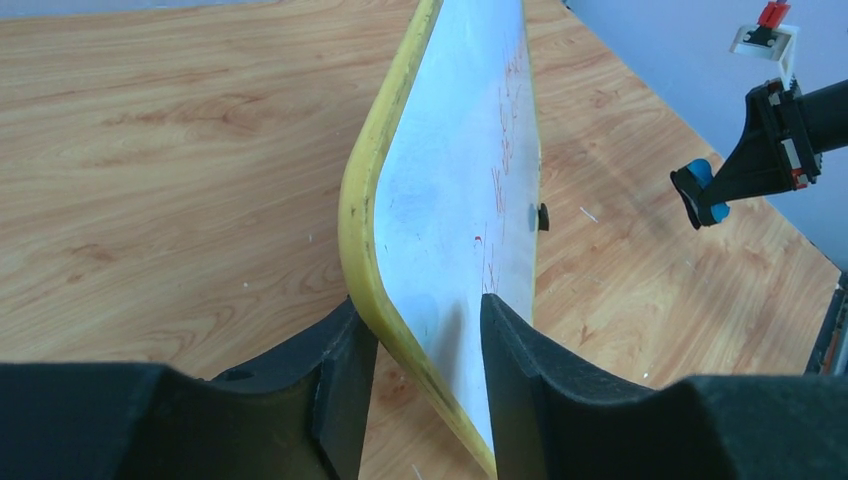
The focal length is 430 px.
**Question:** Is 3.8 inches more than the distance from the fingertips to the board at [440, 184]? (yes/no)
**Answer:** Yes.

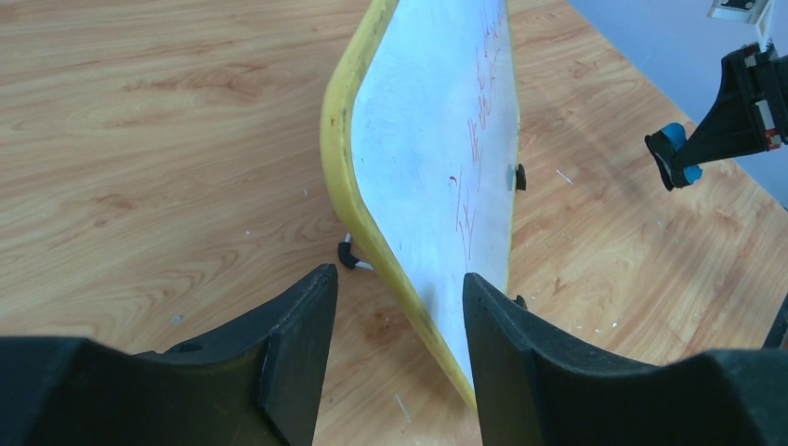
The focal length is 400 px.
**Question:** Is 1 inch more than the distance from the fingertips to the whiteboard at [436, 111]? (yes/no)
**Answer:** No.

